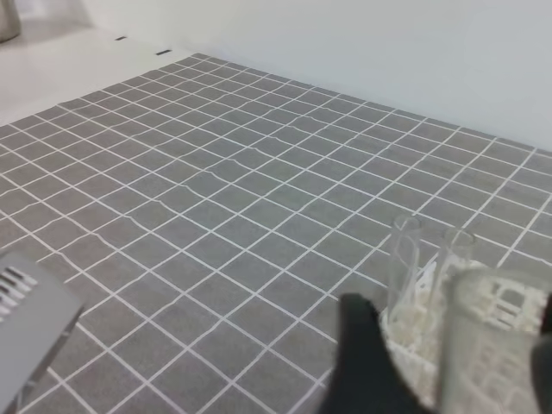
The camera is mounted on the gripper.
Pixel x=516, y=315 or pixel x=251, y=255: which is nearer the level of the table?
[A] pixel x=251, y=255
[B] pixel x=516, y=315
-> [A] pixel x=251, y=255
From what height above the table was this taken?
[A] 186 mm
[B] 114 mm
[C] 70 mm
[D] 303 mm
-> [D] 303 mm
